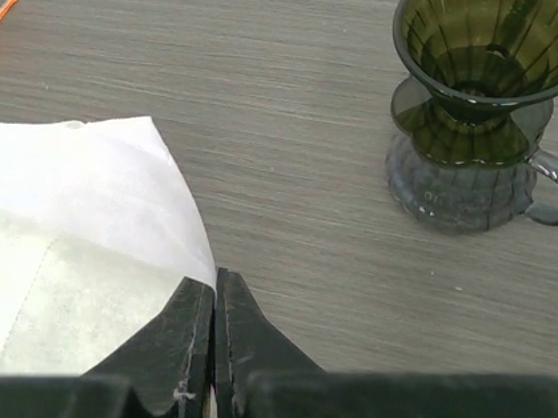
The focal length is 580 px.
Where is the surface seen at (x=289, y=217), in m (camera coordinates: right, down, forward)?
(0.007, 0.007, 0.473)

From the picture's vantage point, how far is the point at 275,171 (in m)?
0.49

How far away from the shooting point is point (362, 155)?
490 mm

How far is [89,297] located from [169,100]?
1.313 ft

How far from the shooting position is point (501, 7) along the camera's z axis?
1.184 ft

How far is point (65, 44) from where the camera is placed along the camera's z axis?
564 mm

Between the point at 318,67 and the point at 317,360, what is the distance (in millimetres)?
260

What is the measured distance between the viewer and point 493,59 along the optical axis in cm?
37.5

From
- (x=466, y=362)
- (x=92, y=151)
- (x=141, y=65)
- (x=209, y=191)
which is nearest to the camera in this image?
(x=92, y=151)

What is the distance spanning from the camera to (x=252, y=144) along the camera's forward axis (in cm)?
50.2

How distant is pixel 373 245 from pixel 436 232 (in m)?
0.05

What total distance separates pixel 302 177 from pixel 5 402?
0.46 metres

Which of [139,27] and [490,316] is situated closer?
[490,316]

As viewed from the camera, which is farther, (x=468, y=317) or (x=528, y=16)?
(x=468, y=317)

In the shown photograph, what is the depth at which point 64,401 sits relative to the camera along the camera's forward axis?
0.03 m

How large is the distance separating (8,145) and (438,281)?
0.36 metres

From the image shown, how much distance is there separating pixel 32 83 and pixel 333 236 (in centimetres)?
33.2

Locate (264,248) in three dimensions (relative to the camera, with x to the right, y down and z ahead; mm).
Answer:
(-13, 32, 464)

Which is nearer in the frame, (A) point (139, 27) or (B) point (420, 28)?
(B) point (420, 28)

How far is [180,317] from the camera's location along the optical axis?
0.10 metres

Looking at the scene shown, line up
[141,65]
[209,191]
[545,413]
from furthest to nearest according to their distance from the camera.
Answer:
[141,65], [209,191], [545,413]

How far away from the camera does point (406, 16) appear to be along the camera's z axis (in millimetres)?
333

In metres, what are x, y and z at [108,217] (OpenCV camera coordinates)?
(-0.045, 0.002, 0.147)
